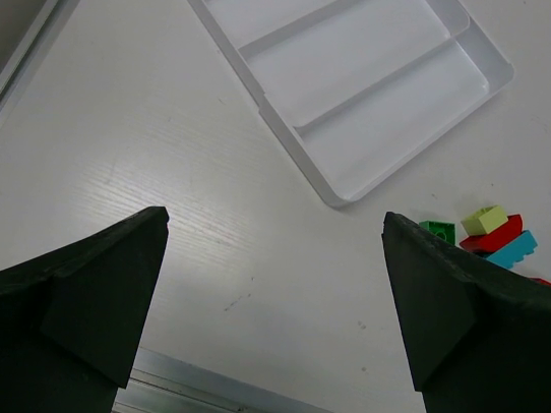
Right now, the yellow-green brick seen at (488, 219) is 34.2cm from the gripper tips.
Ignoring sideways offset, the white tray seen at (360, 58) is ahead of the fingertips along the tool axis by 31.2cm.
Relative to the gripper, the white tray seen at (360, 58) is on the right.
